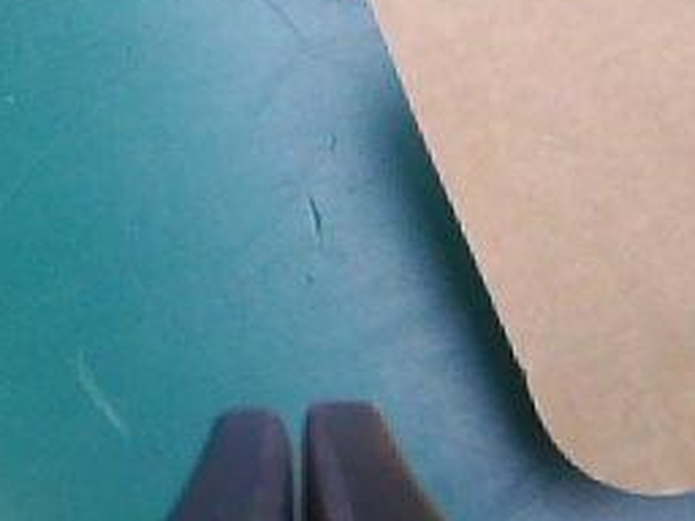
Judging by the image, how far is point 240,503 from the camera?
0.10m

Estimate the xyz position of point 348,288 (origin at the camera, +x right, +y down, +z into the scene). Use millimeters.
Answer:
(0, 5, 261)

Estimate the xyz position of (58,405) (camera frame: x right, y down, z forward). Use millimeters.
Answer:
(-56, 28, 260)

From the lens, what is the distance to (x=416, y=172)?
26.4 centimetres

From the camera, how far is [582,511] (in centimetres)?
25.2

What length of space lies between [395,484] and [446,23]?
0.353 feet

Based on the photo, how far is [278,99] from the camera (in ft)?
0.88

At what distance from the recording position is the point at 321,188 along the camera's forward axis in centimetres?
26.5

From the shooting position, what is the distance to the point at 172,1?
0.896 feet

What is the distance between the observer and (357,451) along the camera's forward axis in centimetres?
10.7

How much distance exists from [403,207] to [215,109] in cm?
4.3

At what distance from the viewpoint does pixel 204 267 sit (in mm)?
263

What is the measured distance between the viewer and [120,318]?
26.2cm

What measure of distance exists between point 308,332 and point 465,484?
1.59 inches

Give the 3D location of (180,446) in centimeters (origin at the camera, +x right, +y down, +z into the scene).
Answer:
(-3.2, 3.5, 25.7)

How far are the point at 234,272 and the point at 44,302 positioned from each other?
0.04 metres
